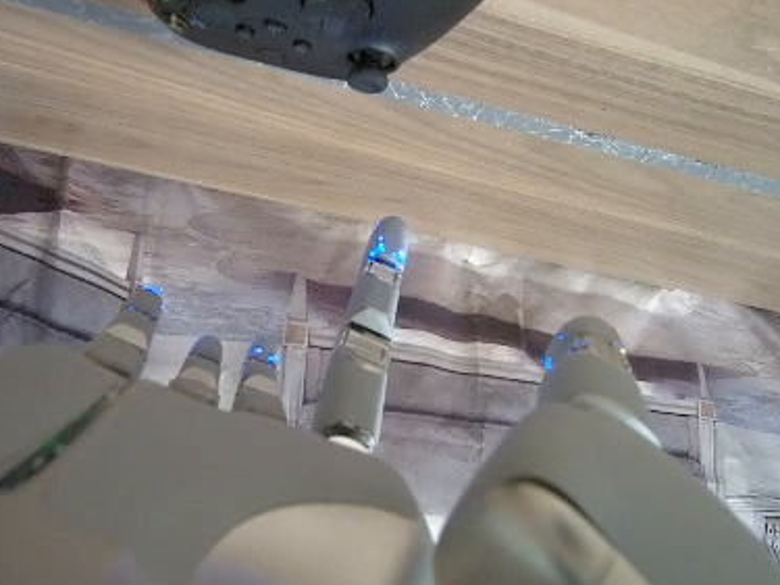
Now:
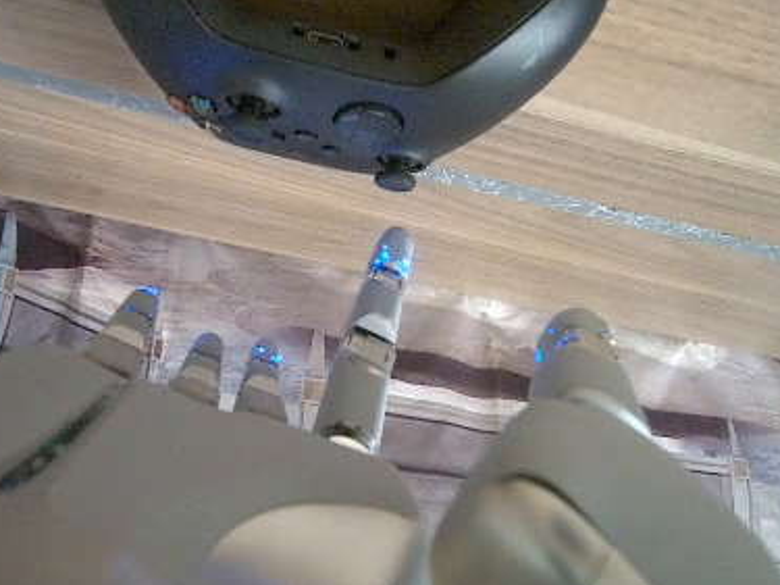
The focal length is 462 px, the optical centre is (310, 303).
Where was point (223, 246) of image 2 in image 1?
[204, 190]
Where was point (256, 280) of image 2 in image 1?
[238, 224]
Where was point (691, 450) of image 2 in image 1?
[662, 393]
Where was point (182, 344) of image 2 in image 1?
[163, 289]
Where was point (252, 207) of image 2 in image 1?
[231, 142]
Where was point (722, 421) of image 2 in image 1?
[693, 366]
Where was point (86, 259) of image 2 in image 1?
[62, 202]
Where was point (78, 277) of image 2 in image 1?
[54, 221]
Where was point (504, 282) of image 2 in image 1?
[485, 224]
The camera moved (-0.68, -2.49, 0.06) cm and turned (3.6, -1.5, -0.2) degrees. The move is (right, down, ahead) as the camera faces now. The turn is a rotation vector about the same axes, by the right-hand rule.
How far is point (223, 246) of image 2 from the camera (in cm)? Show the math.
In image 1: (204, 190)
Lens distortion: small, but non-square pixels can throw off triangulation
Estimated depth ≈ 53.6 cm
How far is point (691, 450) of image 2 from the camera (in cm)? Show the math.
In image 1: (662, 393)
Lens distortion: small, but non-square pixels can throw off triangulation
Estimated depth ≈ 59.3 cm
